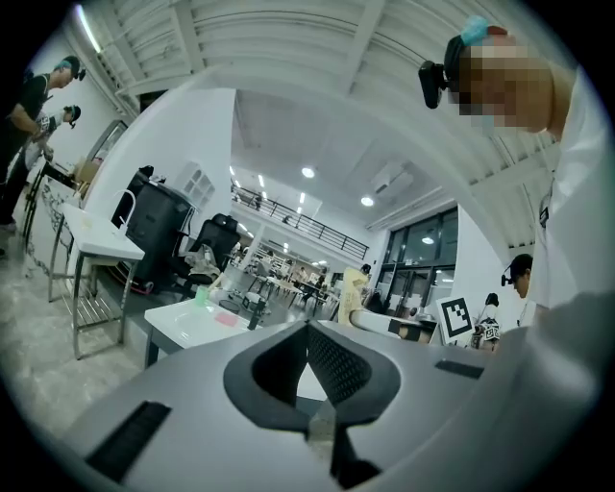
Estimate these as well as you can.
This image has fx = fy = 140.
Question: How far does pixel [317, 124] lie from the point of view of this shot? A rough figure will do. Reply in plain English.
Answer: 14 feet or so.

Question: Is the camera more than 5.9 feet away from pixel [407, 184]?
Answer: Yes

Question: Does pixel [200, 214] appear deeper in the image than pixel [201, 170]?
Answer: Yes

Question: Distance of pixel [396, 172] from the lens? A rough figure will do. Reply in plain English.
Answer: I'd estimate 14 feet.

